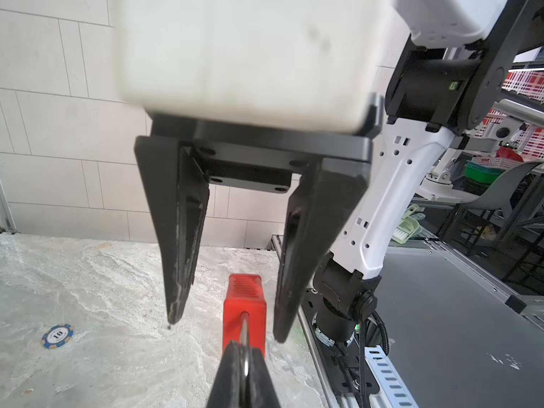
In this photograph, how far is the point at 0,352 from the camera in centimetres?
28.6

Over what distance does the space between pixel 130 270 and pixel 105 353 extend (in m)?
0.186

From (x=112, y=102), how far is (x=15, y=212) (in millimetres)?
396

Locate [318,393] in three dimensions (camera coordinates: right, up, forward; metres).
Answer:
(0.066, -0.262, 0.356)

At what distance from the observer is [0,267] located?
1.344ft

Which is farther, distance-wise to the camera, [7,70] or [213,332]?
[7,70]

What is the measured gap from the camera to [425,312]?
1.829ft

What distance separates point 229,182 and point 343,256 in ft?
0.854

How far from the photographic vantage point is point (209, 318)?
423 mm

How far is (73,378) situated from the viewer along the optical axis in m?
0.284

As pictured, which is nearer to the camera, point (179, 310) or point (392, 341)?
point (179, 310)

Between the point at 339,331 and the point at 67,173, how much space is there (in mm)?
690

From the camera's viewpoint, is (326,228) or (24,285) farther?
(24,285)

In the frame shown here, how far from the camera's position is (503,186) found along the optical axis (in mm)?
1385

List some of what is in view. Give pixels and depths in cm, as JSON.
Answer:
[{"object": "poker chip", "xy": [57, 335], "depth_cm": 32.4}]

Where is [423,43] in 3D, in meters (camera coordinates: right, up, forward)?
(0.143, 0.145, 0.267)

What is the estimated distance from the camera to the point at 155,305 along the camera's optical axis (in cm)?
42.0

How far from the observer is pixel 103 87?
0.493 meters
